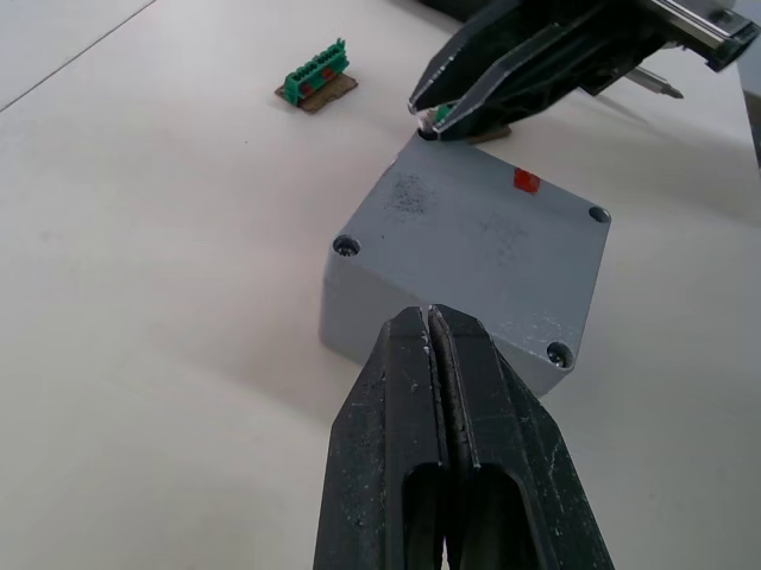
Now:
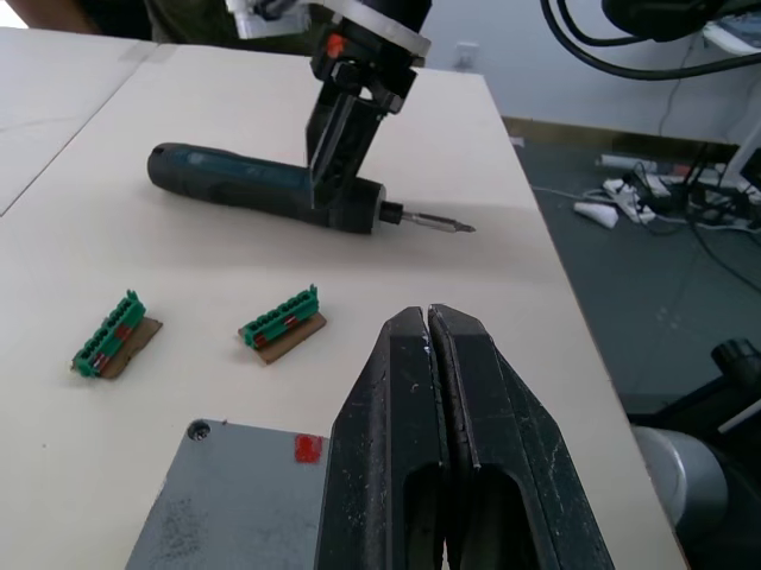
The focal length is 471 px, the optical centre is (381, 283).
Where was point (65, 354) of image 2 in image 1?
[270, 81]
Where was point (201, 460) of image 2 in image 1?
[429, 153]
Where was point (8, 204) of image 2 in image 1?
out of view
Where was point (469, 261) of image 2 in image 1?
[667, 125]
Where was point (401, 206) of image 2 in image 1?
hidden
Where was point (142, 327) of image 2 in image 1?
[340, 79]
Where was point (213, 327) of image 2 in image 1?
[404, 101]
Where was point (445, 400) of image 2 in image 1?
on the gripper
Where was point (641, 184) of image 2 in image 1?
out of view
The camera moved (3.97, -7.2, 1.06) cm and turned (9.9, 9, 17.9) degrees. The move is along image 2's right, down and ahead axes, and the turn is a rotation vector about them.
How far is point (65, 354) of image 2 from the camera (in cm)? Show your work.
Same point in image 1: (270, 81)
Lens distortion: small
Without the rotation = (270, 81) rotated by (-9.9, -9, -17.9) degrees = (151, 216)
Disparity in y = 216 − 354 = -138 px
Pixels from centre = 216 − 283 = -67 px
Depth = (focal length × move down − pixels from centre × move ahead) ÷ disparity = (471 × (-7.2) − (-67) × 1.06) ÷ (-138) = (-3391.2 − (-71.02)) ÷ (-138) = -3320.18 ÷ (-138) = 24.1 cm
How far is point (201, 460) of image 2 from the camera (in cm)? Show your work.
Same point in image 1: (429, 153)
Lens distortion: small
Without the rotation = (429, 153) rotated by (-9.9, -9, -17.9) degrees = (327, 239)
Disparity in y = 239 − 460 = -221 px
Pixels from centre = 239 − 283 = -44 px
Depth = (focal length × move down − pixels from centre × move ahead) ÷ disparity = (471 × (-7.2) − (-44) × 1.06) ÷ (-221) = (-3391.2 − (-46.64)) ÷ (-221) = -3344.56 ÷ (-221) = 15.1 cm
